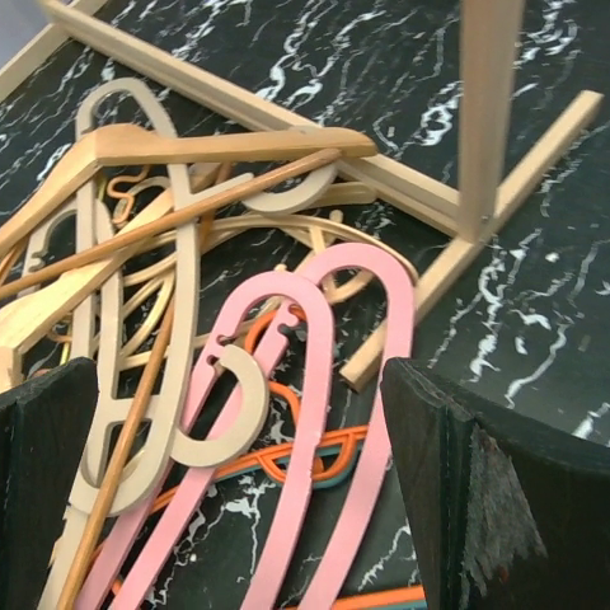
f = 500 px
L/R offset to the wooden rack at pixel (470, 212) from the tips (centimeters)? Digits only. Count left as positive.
-14

